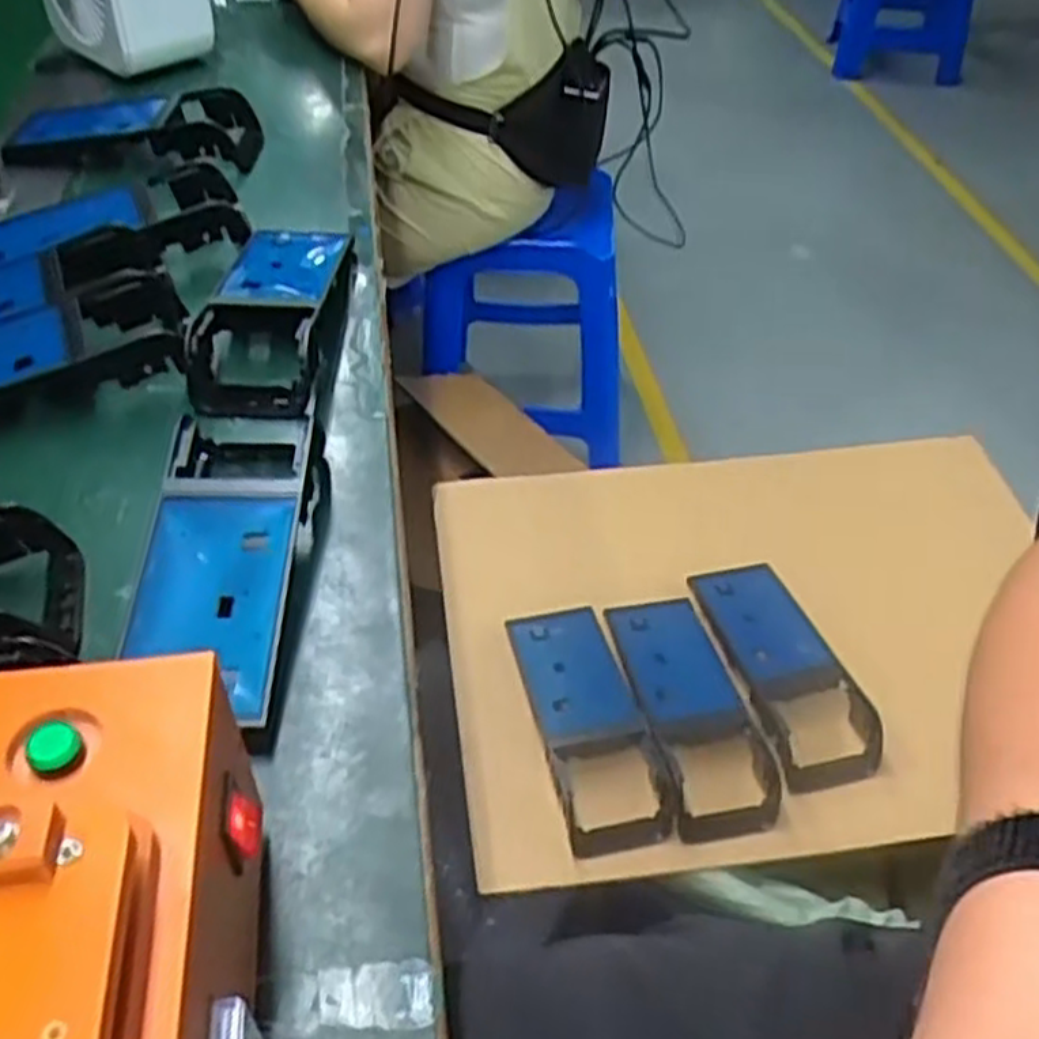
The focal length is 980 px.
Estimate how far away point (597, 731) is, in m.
0.75
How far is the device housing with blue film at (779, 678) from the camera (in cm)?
80.1
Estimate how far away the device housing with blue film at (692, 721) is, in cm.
76.9
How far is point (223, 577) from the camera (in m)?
0.50
